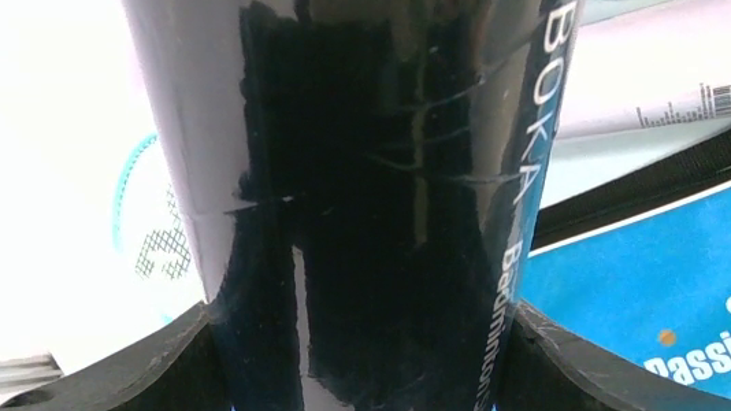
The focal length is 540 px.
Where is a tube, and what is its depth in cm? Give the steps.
Pixel: (717, 54)
Opposite edges: (673, 2), (696, 119)
Apparent size = √((696 - 673)² + (119 - 2)²) = 119 px
Physical size ≈ 6.0 cm
Depth = focal length × physical size / apparent size = 540 × 6.0 / 119 = 27.2 cm
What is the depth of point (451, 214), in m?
0.075
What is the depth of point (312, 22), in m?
0.058
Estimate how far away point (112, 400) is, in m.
0.071
